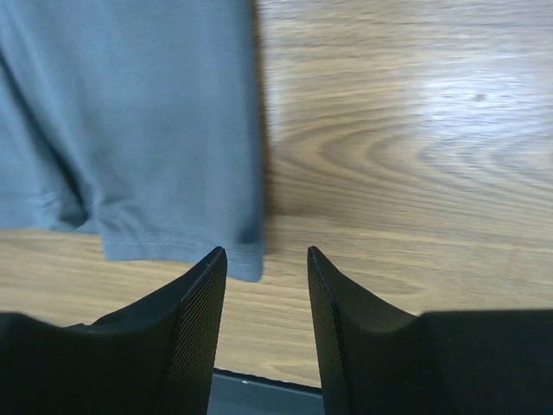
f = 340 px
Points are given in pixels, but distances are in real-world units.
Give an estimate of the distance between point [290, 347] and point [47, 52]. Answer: 21 centimetres
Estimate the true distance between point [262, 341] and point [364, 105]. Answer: 17 centimetres
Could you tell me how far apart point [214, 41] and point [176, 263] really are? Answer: 13 centimetres
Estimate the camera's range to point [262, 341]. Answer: 23 centimetres
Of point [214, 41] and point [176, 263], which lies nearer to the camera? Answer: point [214, 41]
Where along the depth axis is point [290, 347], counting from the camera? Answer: 23 centimetres
